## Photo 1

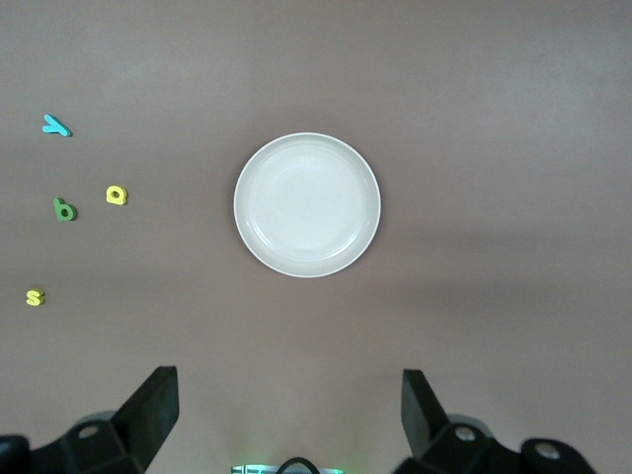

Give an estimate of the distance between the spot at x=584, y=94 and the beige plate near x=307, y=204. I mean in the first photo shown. Roughly 395 mm.
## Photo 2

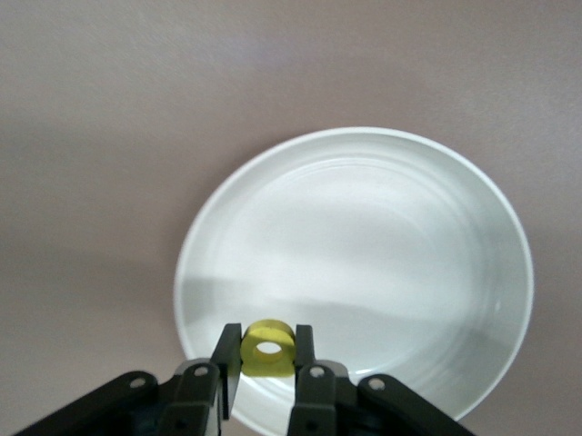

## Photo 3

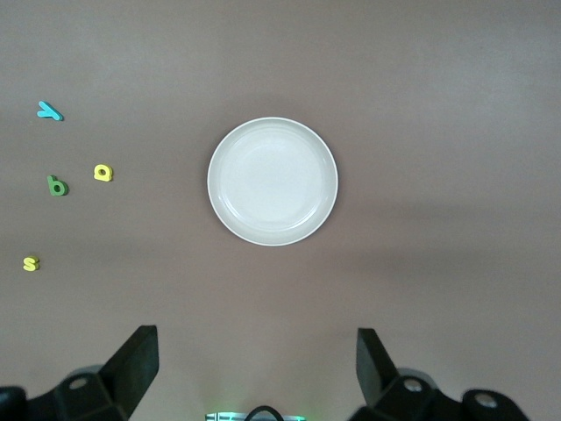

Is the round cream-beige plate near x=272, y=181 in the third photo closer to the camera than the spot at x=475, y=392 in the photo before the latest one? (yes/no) No.
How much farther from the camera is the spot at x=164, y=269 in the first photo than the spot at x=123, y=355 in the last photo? 442 mm.
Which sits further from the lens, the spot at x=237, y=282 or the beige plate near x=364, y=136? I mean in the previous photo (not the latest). The spot at x=237, y=282.
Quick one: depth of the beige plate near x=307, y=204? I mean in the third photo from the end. Roughly 535 mm.
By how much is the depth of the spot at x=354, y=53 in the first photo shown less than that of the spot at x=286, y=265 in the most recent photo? 85 mm.
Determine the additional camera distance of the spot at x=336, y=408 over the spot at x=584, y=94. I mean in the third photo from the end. Roughly 123 mm.
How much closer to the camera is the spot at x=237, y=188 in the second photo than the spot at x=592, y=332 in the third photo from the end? 399 mm.
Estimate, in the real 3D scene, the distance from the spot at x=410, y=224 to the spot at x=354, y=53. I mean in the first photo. Roughly 241 mm.
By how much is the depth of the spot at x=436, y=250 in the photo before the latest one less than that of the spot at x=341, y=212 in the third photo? 342 mm.
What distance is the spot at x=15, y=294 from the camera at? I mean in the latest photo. Roughly 590 mm.
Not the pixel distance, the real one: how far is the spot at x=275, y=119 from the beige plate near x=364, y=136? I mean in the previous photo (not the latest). Roughly 51 mm.
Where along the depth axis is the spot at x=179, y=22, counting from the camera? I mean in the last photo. Roughly 480 mm.
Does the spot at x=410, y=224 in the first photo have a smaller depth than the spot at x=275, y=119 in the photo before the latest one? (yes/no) No.
